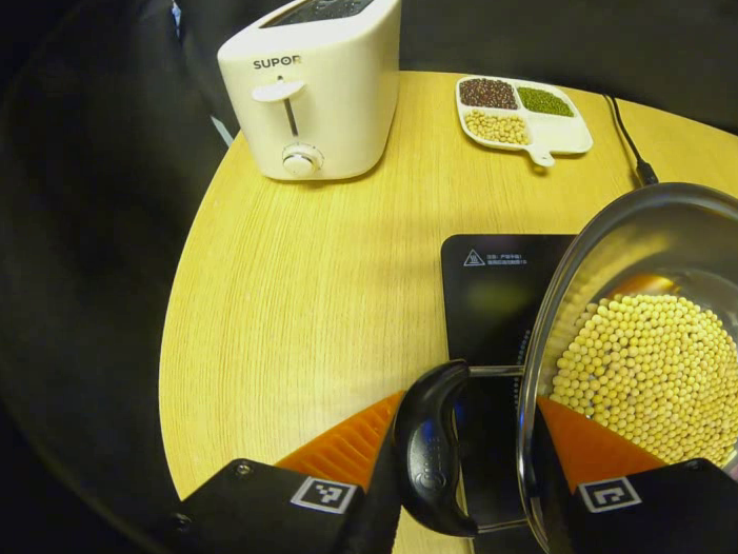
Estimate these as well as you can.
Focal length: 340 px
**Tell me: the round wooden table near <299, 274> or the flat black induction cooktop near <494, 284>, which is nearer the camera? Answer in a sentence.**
In the depth comparison of the round wooden table near <299, 274> and the flat black induction cooktop near <494, 284>, the closer one is the flat black induction cooktop.

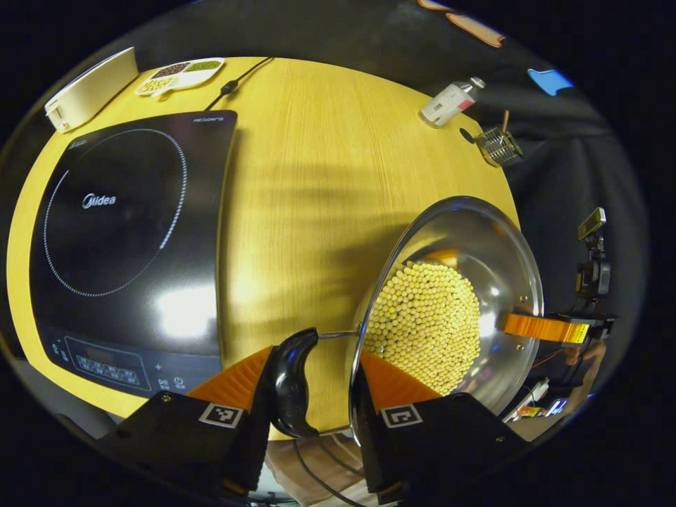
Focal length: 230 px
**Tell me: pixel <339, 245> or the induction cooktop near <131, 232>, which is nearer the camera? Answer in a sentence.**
In the depth comparison of pixel <339, 245> and the induction cooktop near <131, 232>, the closer one is the induction cooktop near <131, 232>.

